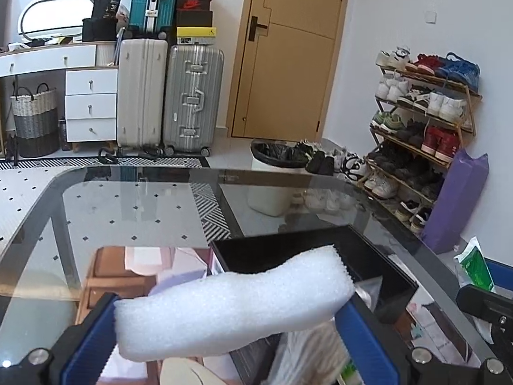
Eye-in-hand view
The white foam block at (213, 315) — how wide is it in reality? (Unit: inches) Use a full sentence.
A grasp on the white foam block at (213, 315) requires a jaw opening of about 1.1 inches.

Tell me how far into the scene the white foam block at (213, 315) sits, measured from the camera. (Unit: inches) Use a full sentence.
Looking through the camera, the white foam block at (213, 315) is about 3.8 inches away.

